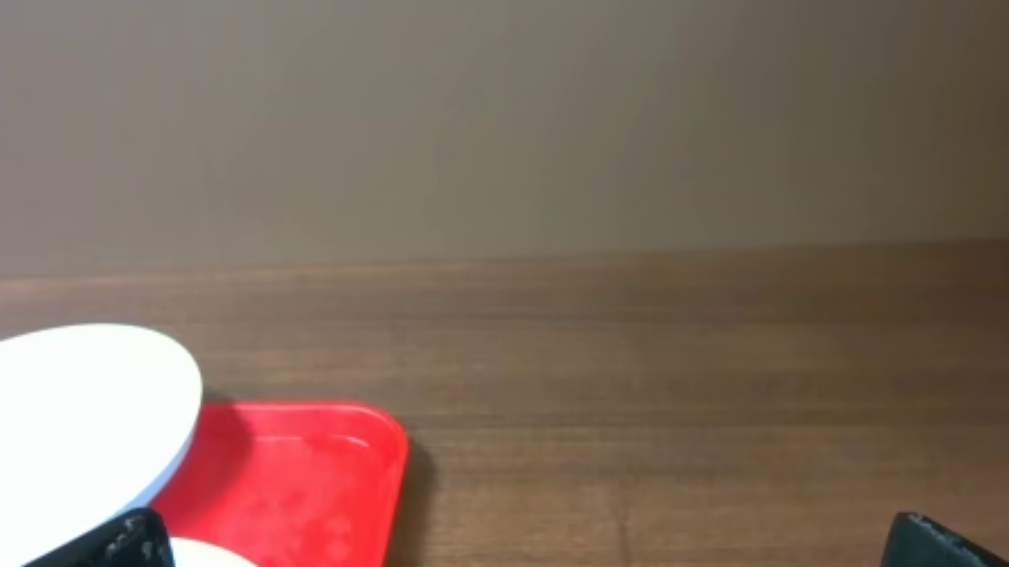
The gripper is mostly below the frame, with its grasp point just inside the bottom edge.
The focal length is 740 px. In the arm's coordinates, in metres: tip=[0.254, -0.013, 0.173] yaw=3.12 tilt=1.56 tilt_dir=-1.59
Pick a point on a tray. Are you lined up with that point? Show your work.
Tray: pixel (317, 472)
Spot straight below the gripper: below the picture
Gap right in the picture ≈ -0.113 m
Gap up in the picture ≈ 0.228 m
Picture right, in the arm's axes = (cos(yaw), sin(yaw)) = (cos(3.12), sin(3.12)) = (-1.000, 0.022)
Picture up, in the arm's axes = (-sin(yaw), cos(yaw)) = (-0.022, -1.000)
Move = gap right * picture right + gap up * picture up = -0.113 * (-1.000, 0.022) + 0.228 * (-0.022, -1.000) = (0.108, -0.230) m
Goal = tip + move = (0.254, -0.013) + (0.108, -0.230) = (0.362, -0.243) m
Length of the move = sqrt(0.108^2 + (-0.230)^2) = 0.254 m
Lined up (within 0.02 m)? 0.254 >= 0.02, so no
